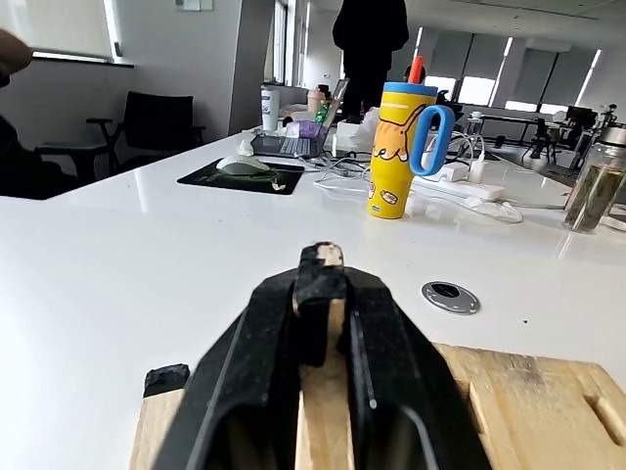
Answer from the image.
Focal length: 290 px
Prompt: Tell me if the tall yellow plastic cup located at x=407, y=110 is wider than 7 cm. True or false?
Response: True

